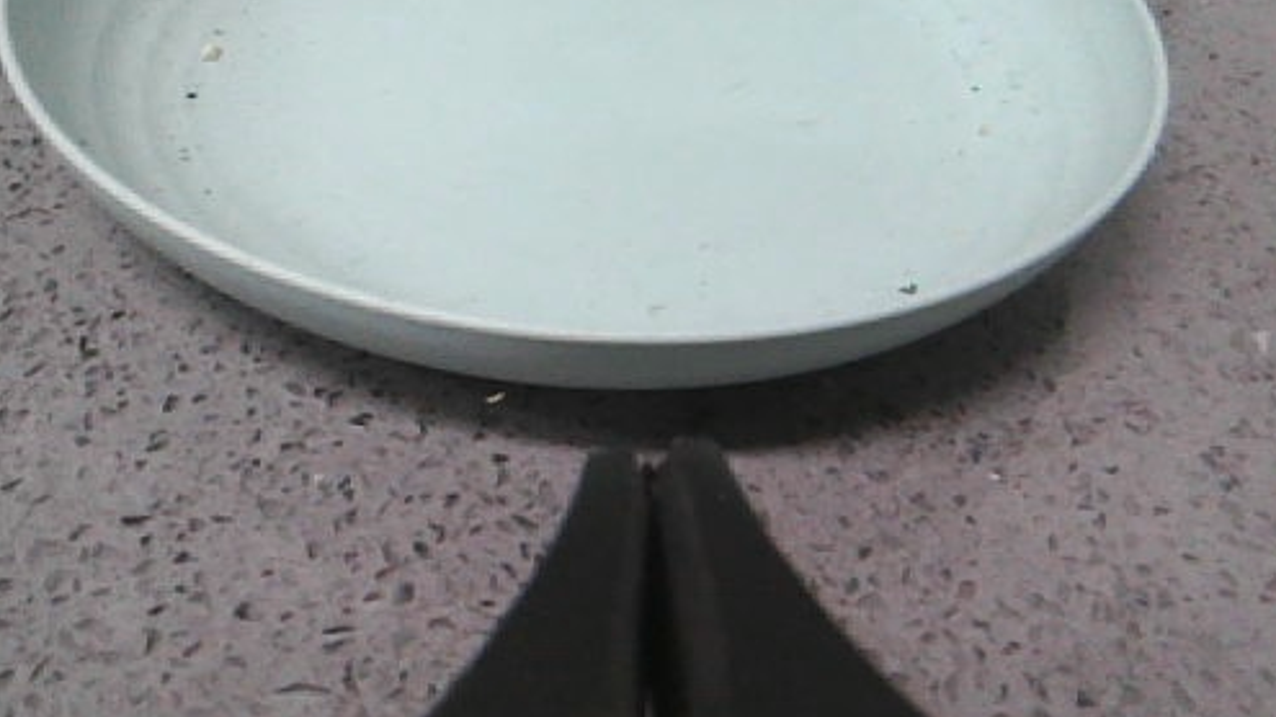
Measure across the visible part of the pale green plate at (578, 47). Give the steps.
Physical size ≈ 18.2 cm
Opposite edges: (6, 73), (1166, 73)
Size in pixels = 1166 - 6 = 1160 px
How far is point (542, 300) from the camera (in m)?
0.195
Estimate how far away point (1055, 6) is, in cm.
25.7
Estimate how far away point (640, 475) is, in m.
0.106
